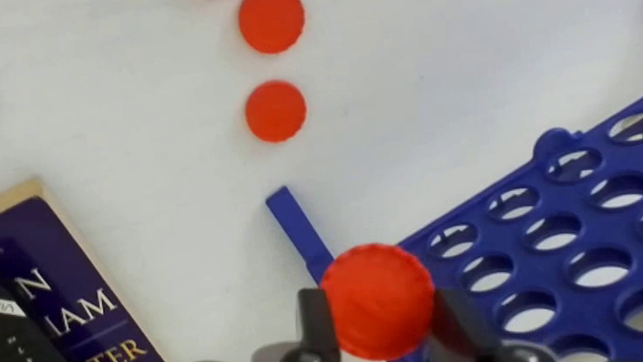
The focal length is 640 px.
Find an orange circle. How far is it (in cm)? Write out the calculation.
Pixel: (377, 301)
Edge pixels: (365, 244), (399, 357)
Span in pixels = sqrt((399 - 365)^2 + (357 - 244)^2) = 118 px
Real span: about 3.1 cm
Distance from the camera = focal length * real span / span in pixels = 640 * 3.1 / 118 = 16.8 cm
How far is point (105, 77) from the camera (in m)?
0.300
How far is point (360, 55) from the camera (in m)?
0.325
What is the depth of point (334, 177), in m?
0.356
